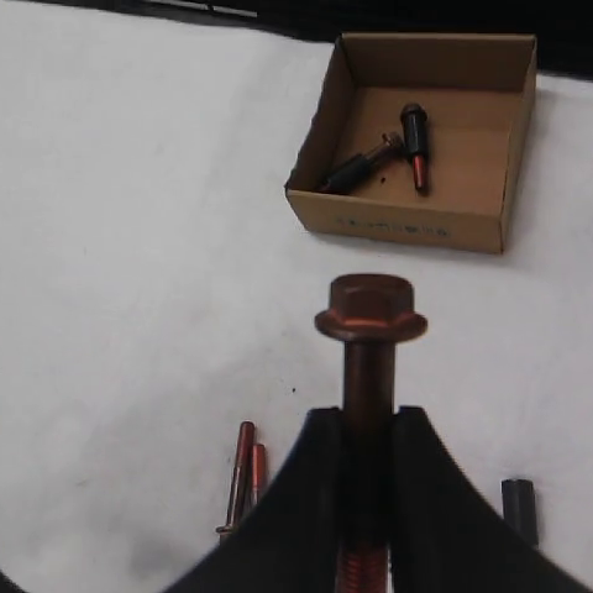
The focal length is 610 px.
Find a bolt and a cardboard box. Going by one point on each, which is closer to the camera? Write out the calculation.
Bolt: pixel (370, 309), depth ≈ 10.0 cm
Cardboard box: pixel (395, 226), depth ≈ 42.2 cm
Depths: 10.0 < 42.2
Answer: bolt
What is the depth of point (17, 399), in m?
0.448
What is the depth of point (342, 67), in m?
0.474
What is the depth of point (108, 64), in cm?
58.7
